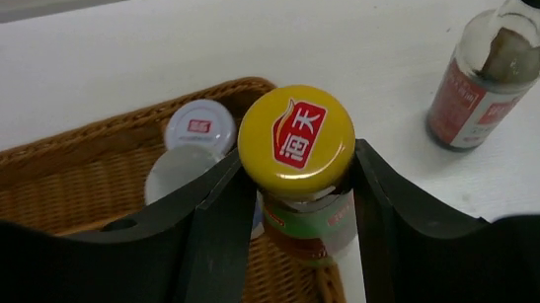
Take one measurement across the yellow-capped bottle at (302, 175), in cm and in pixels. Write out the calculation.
Actual size ≈ 2.8 cm
Opposite edges: (250, 176), (345, 175)
Size in the image = √((345 − 250)² + (176 − 175)²) = 95 px
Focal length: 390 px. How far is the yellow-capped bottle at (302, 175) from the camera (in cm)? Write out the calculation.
Depth = focal length × actual size / size in the image = 390 × 2.8 / 95 = 11.5 cm
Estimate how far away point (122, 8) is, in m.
0.547
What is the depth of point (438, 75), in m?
0.456
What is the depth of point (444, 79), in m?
0.335
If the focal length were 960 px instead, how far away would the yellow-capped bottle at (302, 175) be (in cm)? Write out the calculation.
Depth = focal length × actual size / size in the image = 960 × 2.8 / 95 = 28.3 cm
